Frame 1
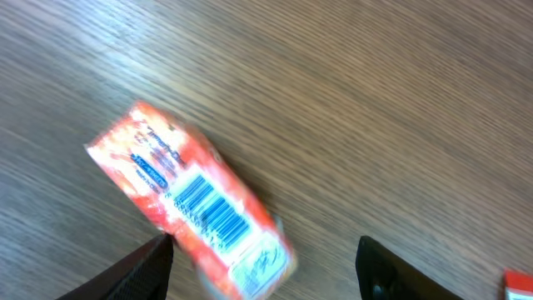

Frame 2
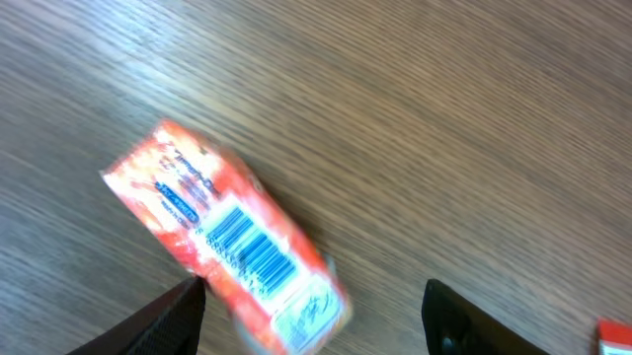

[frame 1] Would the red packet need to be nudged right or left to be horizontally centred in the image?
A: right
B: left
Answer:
A
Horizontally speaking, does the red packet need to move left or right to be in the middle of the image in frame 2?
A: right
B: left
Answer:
A
